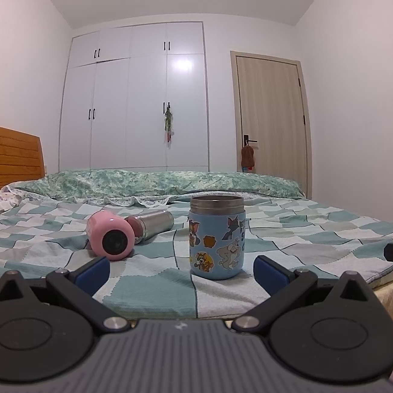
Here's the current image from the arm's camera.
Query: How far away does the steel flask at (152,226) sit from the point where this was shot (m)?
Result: 0.51 meters.
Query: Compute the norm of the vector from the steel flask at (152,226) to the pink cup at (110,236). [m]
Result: 0.16 meters.
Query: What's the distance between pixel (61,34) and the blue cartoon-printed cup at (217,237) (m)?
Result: 3.07 meters.
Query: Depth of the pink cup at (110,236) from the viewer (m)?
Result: 0.36 meters.
